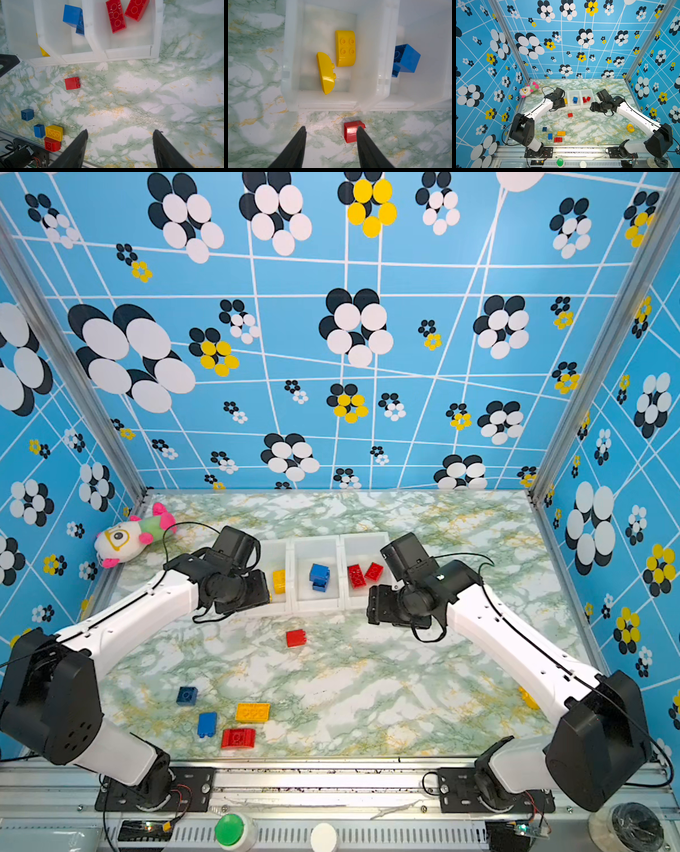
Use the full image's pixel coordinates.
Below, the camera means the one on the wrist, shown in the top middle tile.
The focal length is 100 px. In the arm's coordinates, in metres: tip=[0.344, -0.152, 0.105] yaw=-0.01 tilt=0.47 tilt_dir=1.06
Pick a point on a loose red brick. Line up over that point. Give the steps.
Loose red brick: at (351, 131)
Where the gripper would land: (320, 108)
Offset right in the image ≈ 0.065 m
Offset up in the image ≈ -0.057 m
Image right, in the arm's axes = (cos(yaw), sin(yaw)) = (cos(-0.01), sin(-0.01)) = (1.000, -0.010)
Image up, in the arm's axes = (-sin(yaw), cos(yaw)) = (0.010, 1.000)
Move = offset right × image right + offset up × image up = 0.065 × (1.000, -0.010) + (-0.057) × (0.010, 1.000) = (0.064, -0.058) m
Target = tip + move = (0.344, -0.152) + (0.064, -0.058) = (0.408, -0.210) m
Length of the move = √(0.064² + (-0.058)²) = 0.086 m
Lined up to begin with (within 0.02 m)? 0.086 ≥ 0.02, so no
